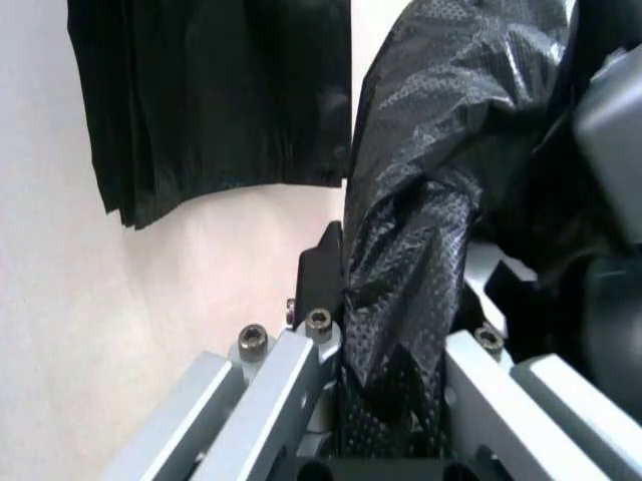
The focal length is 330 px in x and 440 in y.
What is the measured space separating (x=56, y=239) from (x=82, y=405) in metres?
0.140

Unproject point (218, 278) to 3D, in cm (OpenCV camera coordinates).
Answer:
(-12.9, 3.4, 41.3)

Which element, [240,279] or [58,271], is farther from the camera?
[240,279]

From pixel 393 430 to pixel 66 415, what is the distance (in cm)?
40.1

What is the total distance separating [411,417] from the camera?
8.3cm

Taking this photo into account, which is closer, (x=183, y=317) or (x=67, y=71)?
(x=67, y=71)

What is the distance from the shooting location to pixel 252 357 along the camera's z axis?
0.091 meters

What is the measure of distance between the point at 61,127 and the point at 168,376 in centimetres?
23.2

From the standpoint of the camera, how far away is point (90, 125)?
10.33 inches

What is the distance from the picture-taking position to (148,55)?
27.4cm

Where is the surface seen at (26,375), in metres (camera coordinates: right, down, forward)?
(-0.291, 0.099, 0.319)

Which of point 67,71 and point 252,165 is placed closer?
point 67,71

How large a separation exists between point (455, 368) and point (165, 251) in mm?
366

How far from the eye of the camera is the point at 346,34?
36.0 cm

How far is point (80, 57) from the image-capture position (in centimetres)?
25.1

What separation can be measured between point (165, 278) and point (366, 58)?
0.349 meters

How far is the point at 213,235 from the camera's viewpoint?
0.401 meters

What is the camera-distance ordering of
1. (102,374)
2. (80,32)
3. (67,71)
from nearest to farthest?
1. (80,32)
2. (67,71)
3. (102,374)

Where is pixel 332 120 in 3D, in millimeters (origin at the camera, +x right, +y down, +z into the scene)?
(15, -107, 381)

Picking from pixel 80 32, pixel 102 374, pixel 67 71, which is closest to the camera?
pixel 80 32

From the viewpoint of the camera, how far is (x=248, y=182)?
40.8cm

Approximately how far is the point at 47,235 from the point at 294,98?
273 millimetres

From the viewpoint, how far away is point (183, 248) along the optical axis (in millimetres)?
385
